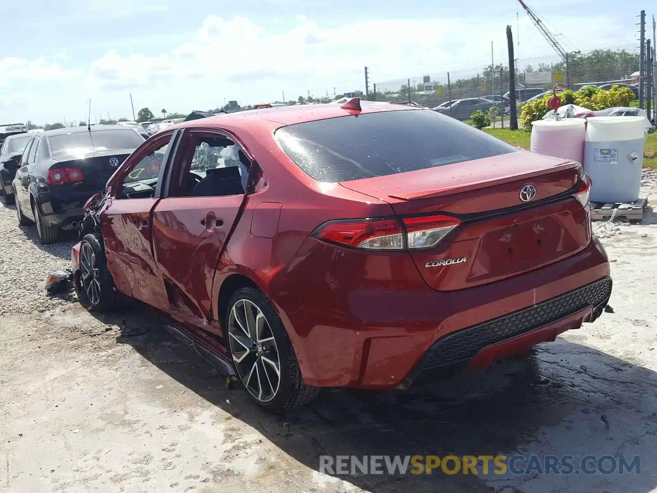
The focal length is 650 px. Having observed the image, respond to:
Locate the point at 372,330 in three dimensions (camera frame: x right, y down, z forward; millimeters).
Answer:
(195, 377, 2887)

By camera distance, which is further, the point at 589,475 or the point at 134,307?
the point at 134,307

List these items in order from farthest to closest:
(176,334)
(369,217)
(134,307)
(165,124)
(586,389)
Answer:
(165,124)
(134,307)
(176,334)
(586,389)
(369,217)

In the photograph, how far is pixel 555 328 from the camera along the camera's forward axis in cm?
320

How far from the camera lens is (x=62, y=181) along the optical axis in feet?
28.5

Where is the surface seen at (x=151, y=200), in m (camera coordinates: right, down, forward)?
(-1.24, -0.32, 4.52)

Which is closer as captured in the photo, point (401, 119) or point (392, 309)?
point (392, 309)

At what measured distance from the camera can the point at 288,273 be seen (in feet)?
10.2

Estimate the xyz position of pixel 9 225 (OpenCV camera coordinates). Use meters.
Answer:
(-5.95, -0.39, 12.04)

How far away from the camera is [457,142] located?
372cm

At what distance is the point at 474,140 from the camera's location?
3.82 metres

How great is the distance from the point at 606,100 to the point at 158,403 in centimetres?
1706

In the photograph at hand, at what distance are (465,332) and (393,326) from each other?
0.33 metres

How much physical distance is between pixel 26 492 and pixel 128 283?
220cm

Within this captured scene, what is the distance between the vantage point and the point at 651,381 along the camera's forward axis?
3.66m

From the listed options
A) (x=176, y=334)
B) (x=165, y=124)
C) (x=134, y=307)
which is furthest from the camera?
(x=165, y=124)

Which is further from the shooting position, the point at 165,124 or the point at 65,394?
the point at 165,124

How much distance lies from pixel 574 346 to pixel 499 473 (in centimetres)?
162

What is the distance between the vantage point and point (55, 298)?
6.46 metres

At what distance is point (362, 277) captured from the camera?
2869 mm

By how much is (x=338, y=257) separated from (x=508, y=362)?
1.72 meters

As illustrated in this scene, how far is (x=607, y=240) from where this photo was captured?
6.80m

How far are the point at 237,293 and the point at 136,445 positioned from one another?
0.96 metres
